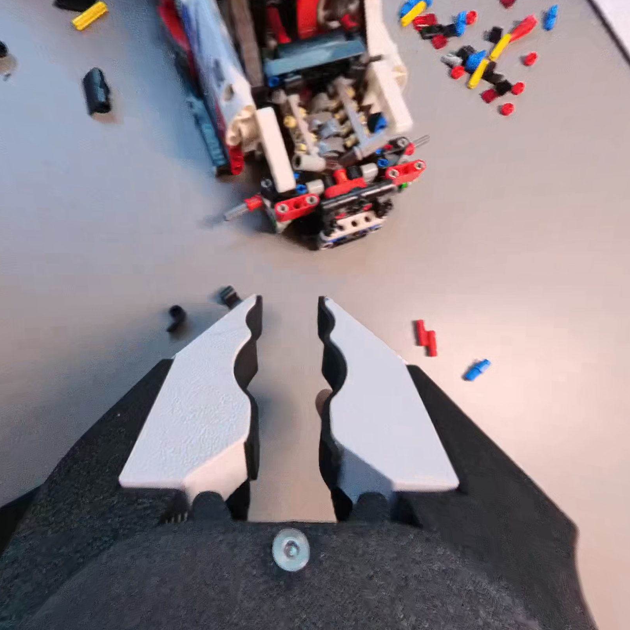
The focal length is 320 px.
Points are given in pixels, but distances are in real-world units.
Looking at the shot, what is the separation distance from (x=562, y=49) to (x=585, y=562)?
34.0cm

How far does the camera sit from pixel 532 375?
0.651 ft

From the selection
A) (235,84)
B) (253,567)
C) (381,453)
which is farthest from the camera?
(235,84)

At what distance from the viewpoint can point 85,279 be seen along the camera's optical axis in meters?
0.168

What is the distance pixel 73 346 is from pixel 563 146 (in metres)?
0.336

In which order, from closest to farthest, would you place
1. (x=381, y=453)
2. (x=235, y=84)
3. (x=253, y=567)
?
(x=253, y=567)
(x=381, y=453)
(x=235, y=84)

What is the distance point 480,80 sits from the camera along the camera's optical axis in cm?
23.7

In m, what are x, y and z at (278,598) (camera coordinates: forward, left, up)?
(0.042, 0.005, -0.040)

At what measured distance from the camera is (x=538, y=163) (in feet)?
0.756

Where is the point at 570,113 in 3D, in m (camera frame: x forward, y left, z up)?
(0.243, -0.178, 0.140)

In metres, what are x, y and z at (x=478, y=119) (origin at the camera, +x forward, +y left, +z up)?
(0.230, -0.110, 0.131)

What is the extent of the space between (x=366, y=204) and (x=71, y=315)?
171mm

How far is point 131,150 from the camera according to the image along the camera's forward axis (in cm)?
18.7

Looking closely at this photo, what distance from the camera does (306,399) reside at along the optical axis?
0.571 ft

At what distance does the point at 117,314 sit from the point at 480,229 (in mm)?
226

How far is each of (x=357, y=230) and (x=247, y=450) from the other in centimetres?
14.4

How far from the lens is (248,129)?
0.162 m

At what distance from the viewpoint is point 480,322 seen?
0.656ft

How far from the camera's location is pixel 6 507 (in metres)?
0.132

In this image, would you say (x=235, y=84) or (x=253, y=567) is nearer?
(x=253, y=567)

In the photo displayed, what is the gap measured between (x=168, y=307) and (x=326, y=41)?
0.510 ft

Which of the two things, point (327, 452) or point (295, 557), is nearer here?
point (295, 557)
